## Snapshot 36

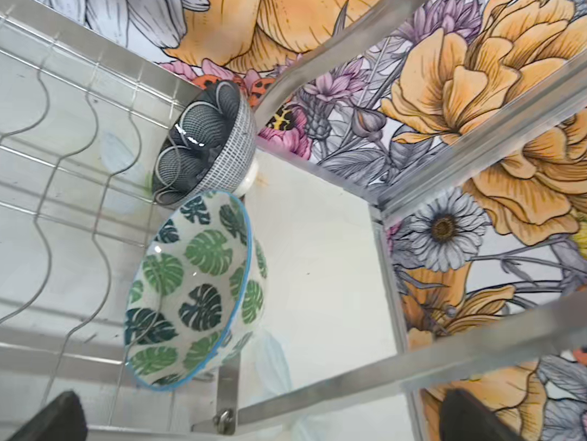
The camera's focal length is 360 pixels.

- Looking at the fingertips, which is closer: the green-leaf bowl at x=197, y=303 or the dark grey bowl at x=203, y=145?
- The green-leaf bowl.
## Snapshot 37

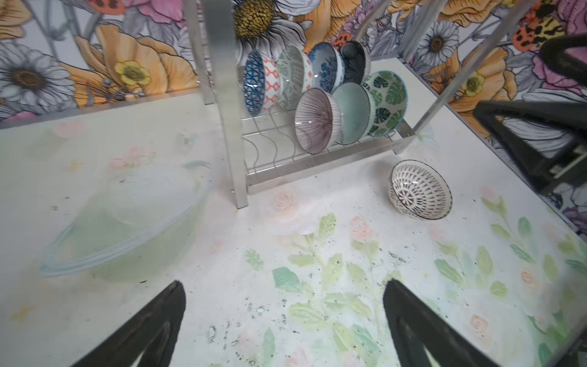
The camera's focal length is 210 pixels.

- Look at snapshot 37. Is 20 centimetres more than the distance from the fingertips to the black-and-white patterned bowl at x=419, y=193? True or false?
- False.
